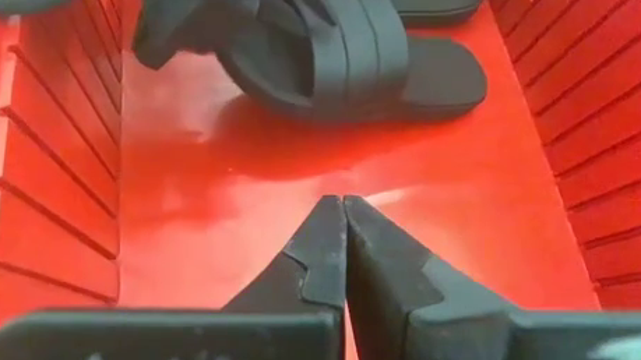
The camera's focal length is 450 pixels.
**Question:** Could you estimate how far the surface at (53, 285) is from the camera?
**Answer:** 21.2 cm

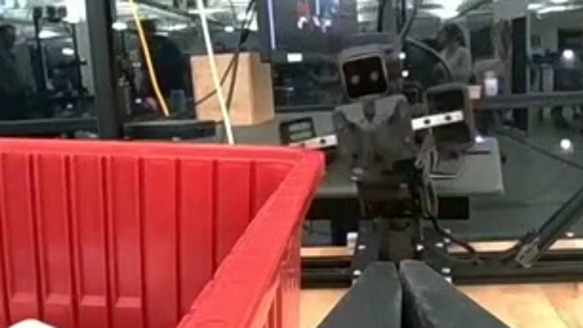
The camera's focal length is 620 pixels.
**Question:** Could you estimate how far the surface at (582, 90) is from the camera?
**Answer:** 356.5 cm

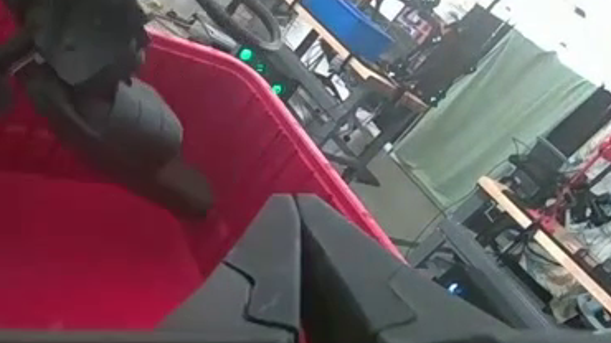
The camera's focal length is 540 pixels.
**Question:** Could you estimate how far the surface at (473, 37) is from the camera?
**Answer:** 376.8 cm

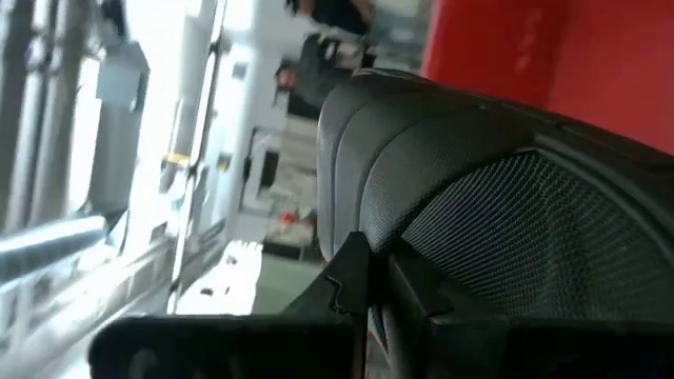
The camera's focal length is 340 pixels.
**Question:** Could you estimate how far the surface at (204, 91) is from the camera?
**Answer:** 352.3 cm

